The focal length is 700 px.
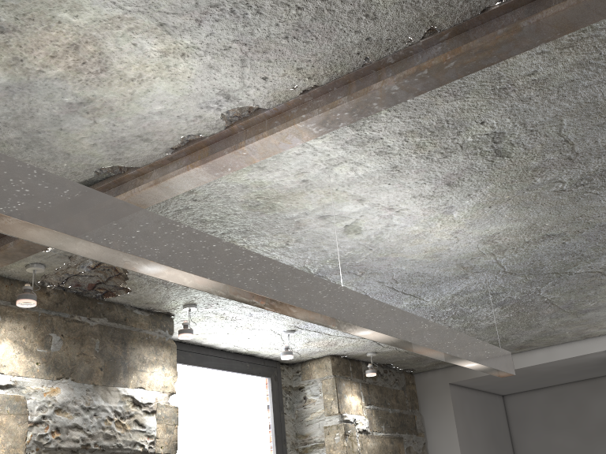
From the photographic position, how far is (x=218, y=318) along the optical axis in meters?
3.83

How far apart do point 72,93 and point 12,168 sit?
0.60 meters

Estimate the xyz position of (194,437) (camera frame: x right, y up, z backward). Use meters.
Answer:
(-0.64, -1.25, -4.14)

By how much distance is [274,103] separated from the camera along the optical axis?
6.24 ft

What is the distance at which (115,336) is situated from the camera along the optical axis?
3.34 meters

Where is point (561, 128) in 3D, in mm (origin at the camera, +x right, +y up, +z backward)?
(813, 309, -2183)

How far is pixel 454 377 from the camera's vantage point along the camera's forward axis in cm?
584

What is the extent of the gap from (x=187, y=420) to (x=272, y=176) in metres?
2.31

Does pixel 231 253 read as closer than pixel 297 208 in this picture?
Yes

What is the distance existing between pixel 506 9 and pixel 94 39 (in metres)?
0.94

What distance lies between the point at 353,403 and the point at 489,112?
3.37 m

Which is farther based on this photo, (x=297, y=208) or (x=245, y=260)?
(x=297, y=208)

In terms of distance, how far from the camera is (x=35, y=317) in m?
3.00

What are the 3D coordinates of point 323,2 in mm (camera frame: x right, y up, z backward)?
(46, 495, -1544)

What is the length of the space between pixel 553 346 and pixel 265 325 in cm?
261

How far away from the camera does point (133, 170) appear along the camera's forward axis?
2183mm

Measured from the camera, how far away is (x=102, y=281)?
315 centimetres

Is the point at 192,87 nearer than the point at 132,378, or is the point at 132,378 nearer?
the point at 192,87

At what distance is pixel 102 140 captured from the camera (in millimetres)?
2002

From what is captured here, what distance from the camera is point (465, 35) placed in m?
1.66

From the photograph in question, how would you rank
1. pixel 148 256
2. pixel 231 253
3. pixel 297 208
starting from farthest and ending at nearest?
1. pixel 297 208
2. pixel 231 253
3. pixel 148 256

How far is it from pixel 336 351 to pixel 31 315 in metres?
2.43

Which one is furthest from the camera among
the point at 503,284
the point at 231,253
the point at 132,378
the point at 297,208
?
the point at 503,284
